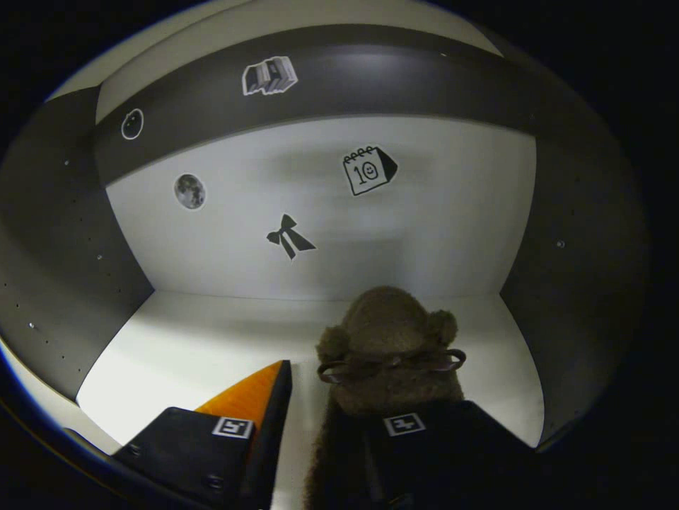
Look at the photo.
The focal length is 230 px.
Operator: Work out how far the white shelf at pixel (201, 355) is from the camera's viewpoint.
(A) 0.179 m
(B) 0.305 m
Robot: A
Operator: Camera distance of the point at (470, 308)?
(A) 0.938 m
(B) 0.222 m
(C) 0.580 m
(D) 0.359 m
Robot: B
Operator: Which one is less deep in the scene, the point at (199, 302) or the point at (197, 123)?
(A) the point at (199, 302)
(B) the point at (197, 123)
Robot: B
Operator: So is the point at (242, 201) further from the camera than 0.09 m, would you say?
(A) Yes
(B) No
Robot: A
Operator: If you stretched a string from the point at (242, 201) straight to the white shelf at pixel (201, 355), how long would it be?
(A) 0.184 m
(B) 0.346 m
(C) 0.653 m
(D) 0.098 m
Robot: A
